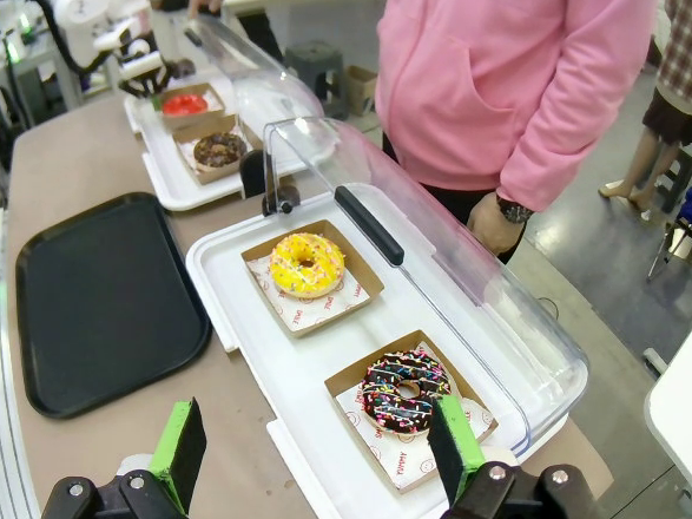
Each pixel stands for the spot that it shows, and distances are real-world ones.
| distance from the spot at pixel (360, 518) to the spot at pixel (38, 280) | 22.1 inches |
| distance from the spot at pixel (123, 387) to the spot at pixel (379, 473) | 11.9 inches |
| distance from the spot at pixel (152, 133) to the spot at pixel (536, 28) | 27.8 inches |
